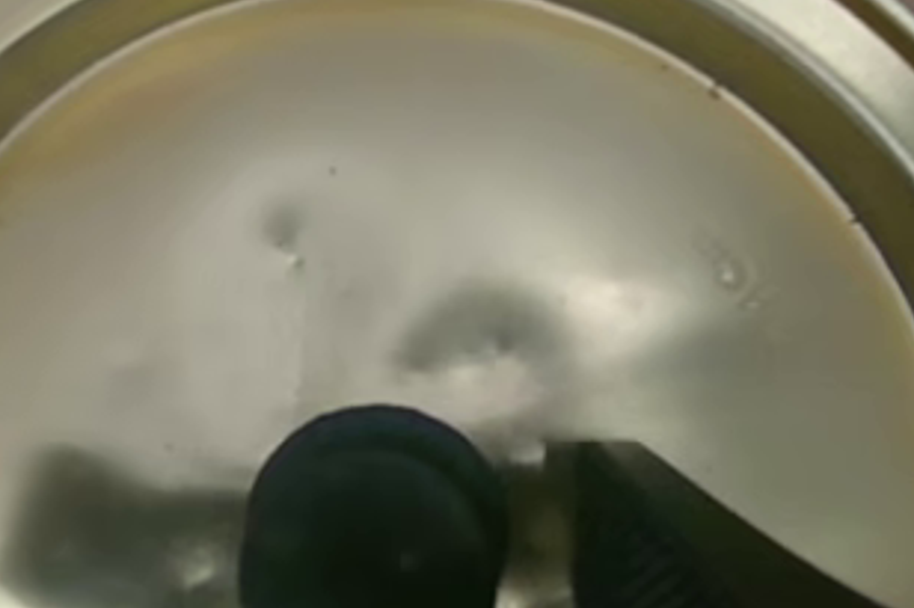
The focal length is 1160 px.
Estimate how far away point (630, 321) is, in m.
0.131
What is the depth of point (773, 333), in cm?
13.2
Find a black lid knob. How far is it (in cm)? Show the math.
Pixel: (375, 508)
Edges: (246, 543), (499, 574)
Size in the image = √((499 − 246)² + (574 − 543)²) = 255 px
True size ≈ 2.3 cm
Depth = focal length × true size ÷ size in the image = 1160 × 2.3 ÷ 255 = 10.5 cm
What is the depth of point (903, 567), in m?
0.128
